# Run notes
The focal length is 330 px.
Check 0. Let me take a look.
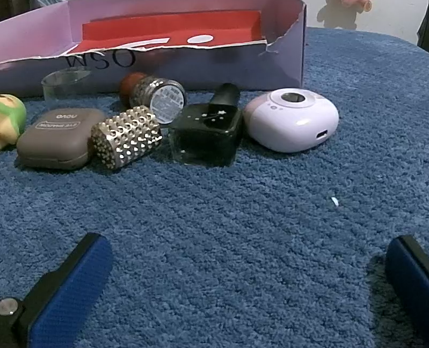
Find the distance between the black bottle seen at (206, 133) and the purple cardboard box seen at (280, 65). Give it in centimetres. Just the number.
10.5
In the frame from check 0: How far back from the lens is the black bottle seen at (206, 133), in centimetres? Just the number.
15.6
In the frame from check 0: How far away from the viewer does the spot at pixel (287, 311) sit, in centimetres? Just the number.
9.6
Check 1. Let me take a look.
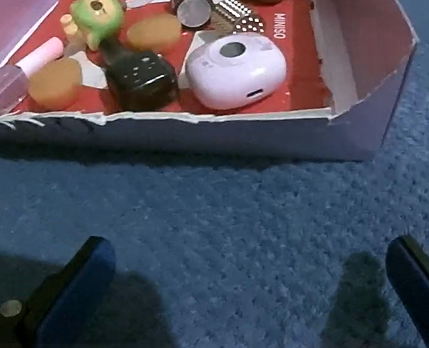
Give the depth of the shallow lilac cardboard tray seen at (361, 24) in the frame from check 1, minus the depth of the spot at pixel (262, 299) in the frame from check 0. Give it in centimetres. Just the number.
5.2
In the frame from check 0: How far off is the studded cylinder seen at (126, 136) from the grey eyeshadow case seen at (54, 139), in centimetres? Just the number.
4.2
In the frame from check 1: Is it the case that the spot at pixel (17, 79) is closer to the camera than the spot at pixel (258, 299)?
no
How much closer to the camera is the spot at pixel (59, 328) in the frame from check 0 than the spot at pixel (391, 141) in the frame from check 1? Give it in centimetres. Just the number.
7.3
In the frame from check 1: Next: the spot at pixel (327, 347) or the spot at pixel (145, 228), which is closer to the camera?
spot at pixel (327, 347)
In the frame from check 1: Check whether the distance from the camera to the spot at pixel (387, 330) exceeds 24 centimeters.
no
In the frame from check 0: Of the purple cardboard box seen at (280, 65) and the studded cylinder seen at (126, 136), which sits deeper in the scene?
purple cardboard box
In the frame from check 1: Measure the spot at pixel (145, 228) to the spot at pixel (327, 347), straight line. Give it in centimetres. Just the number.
8.7
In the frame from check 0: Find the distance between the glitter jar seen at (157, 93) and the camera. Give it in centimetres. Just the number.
18.9
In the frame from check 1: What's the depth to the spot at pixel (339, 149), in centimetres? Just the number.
13.4
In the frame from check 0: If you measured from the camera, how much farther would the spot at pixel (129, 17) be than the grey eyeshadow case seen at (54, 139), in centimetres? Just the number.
25.3
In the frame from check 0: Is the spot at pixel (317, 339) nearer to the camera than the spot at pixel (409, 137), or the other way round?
spot at pixel (317, 339)
